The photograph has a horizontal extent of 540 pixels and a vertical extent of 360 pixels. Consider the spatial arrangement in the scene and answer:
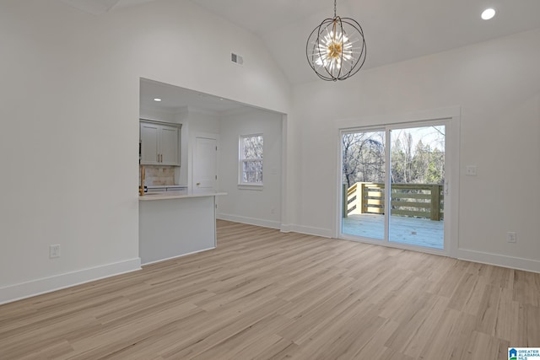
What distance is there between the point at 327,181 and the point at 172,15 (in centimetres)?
375

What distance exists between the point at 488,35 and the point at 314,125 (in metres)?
2.95

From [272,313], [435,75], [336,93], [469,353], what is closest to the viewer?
[469,353]

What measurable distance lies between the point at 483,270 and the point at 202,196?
4033mm

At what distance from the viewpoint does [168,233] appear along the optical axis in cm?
421

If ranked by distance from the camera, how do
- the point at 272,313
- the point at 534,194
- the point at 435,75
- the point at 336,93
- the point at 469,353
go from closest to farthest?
the point at 469,353 < the point at 272,313 < the point at 534,194 < the point at 435,75 < the point at 336,93

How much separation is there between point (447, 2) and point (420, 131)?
1.79m

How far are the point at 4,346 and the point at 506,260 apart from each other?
5393 mm

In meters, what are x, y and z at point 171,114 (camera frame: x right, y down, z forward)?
(-2.51, -1.68, 7.52)

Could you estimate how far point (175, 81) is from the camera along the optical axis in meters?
3.99

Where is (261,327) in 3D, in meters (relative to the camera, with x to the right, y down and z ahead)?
(-0.06, 1.18, 2.35)

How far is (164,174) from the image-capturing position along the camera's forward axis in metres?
7.45

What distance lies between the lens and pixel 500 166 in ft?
13.1

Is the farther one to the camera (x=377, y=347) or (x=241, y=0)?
(x=241, y=0)

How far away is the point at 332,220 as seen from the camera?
5668mm

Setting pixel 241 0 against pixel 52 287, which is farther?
pixel 241 0

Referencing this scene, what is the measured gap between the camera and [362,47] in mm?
4738

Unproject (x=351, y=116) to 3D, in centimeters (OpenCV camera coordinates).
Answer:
(150, -116, 540)

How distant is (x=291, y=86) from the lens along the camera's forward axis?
6176 millimetres

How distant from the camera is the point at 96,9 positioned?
10.4 feet

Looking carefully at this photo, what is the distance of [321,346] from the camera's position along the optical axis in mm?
2109

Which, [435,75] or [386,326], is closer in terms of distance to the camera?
[386,326]

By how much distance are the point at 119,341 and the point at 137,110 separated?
2.62 meters
